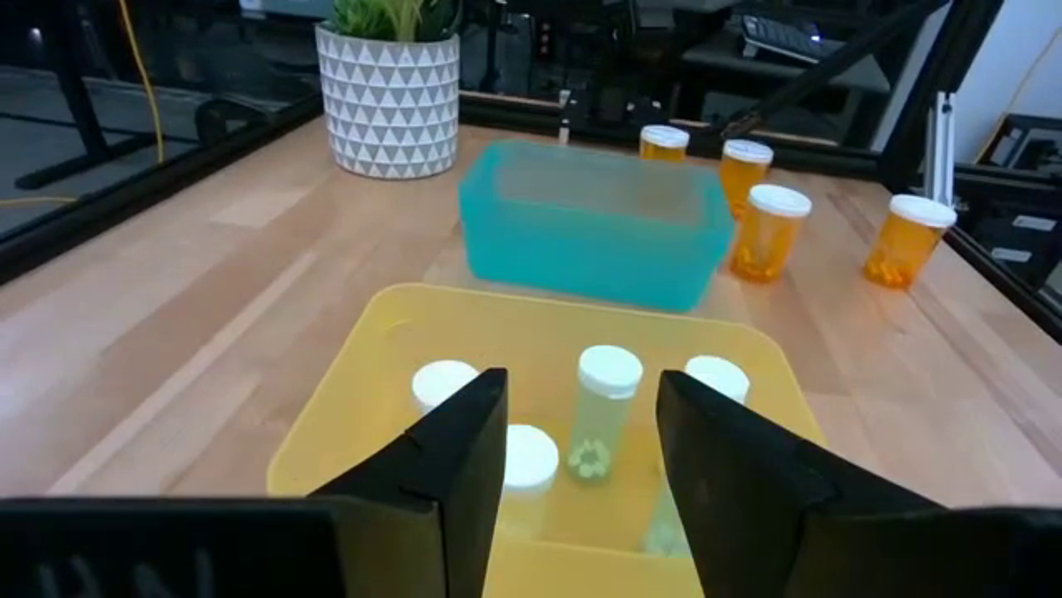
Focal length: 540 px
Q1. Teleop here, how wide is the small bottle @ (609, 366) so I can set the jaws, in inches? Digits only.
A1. 0.9

